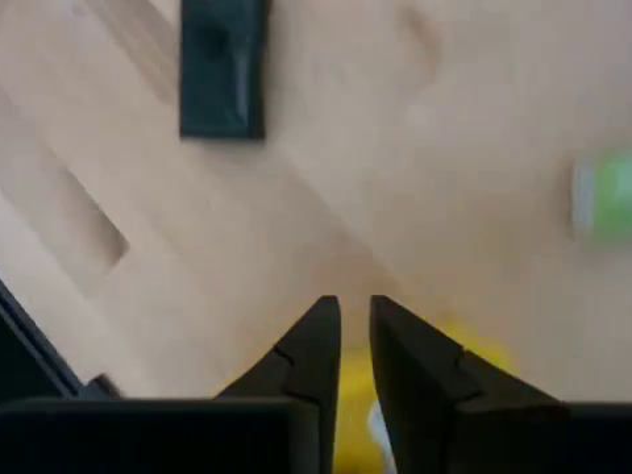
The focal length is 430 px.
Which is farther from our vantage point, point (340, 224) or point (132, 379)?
point (132, 379)

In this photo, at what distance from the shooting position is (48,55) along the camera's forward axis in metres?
0.216

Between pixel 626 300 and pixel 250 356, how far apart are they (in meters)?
0.166

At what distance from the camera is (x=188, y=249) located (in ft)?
0.710

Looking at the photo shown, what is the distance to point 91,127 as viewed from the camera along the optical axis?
0.715ft

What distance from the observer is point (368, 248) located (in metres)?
0.187

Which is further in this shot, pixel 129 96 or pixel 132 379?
pixel 132 379

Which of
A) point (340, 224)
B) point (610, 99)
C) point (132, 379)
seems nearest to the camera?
point (610, 99)

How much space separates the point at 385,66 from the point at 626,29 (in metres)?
0.081

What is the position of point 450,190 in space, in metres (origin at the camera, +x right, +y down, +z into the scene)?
(0.054, -0.019, 0.172)

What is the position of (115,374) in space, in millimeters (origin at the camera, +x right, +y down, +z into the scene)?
(-120, 82, 252)

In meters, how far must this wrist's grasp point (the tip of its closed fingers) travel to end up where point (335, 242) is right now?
0.084

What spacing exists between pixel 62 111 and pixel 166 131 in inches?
2.55

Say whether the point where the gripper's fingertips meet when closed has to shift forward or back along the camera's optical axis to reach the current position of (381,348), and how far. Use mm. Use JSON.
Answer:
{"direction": "back", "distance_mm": 18}

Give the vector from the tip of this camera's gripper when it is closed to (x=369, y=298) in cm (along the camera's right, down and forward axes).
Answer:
(1.4, 0.9, 8.3)

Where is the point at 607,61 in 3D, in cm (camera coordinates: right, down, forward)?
(10.0, -6.1, 14.6)

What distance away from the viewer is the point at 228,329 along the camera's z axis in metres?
0.220

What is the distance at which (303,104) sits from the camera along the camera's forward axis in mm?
182

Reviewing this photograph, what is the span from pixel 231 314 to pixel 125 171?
91mm

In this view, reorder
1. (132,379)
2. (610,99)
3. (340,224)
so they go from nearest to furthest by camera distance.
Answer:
(610,99)
(340,224)
(132,379)

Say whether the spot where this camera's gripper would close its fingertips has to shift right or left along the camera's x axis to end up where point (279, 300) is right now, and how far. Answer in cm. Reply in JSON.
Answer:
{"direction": "left", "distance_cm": 2.7}

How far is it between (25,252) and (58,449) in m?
0.266

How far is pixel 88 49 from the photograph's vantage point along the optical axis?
0.208 m

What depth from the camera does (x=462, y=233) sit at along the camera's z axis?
174 mm

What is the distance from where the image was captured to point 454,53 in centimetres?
16.1

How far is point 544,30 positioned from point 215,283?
176 mm

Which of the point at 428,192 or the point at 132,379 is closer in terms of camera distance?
the point at 428,192
